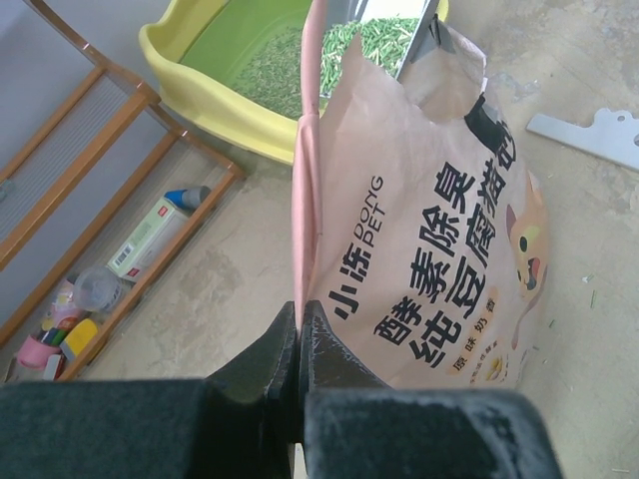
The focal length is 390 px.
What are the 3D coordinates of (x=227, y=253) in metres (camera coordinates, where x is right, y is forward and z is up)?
(-0.127, 0.507, -0.014)

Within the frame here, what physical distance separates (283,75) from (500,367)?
510mm

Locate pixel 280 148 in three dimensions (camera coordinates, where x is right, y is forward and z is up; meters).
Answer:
(-0.049, 0.429, 0.105)

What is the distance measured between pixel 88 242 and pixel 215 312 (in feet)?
0.903

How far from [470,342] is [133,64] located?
2.020 feet

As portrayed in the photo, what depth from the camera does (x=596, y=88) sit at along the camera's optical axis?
41.5 centimetres

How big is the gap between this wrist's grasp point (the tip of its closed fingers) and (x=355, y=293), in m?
0.025

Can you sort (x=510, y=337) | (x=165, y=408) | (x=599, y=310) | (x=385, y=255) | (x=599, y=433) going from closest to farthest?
1. (x=165, y=408)
2. (x=385, y=255)
3. (x=510, y=337)
4. (x=599, y=433)
5. (x=599, y=310)

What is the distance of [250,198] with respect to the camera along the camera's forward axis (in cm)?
53.0

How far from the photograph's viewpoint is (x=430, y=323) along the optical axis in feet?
0.621

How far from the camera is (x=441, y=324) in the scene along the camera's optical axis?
7.64 inches

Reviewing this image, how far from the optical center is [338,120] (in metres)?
0.169

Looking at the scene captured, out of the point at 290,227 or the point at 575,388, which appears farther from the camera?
the point at 290,227

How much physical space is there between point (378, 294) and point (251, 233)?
0.360 meters

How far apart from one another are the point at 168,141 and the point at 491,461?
66.6cm

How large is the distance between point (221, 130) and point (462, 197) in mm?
356

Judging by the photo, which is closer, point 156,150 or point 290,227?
point 290,227

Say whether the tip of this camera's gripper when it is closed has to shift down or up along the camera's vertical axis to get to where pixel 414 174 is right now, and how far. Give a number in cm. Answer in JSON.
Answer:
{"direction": "up", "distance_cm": 5.8}

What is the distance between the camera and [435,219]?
7.51 inches

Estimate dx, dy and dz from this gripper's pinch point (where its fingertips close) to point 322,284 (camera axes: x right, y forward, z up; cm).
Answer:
(0.8, 0.4, 0.8)

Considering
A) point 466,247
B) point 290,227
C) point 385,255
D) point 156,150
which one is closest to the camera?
point 385,255

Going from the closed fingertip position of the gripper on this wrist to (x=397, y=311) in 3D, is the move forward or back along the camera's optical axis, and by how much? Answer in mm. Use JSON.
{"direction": "forward", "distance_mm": 28}

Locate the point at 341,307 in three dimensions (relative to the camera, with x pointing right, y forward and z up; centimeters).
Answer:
(0.7, 15.7, -2.6)

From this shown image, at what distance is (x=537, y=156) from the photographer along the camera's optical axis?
40.9 centimetres

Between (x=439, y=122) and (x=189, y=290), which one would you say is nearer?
(x=439, y=122)

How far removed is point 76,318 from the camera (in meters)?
0.521

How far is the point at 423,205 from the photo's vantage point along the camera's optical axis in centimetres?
18.8
